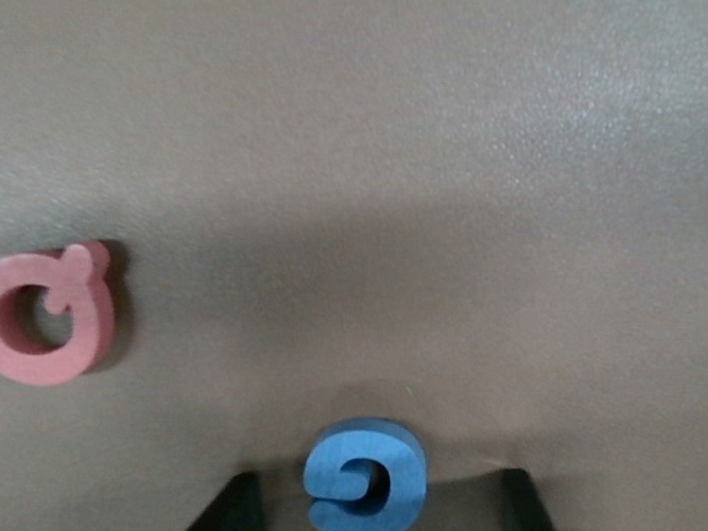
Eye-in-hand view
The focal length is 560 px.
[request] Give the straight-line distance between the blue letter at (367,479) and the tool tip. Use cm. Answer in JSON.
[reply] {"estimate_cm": 2.6}
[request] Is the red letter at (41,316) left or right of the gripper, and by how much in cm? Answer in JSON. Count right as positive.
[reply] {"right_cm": -8.4}
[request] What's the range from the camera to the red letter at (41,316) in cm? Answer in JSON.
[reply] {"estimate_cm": 13.9}
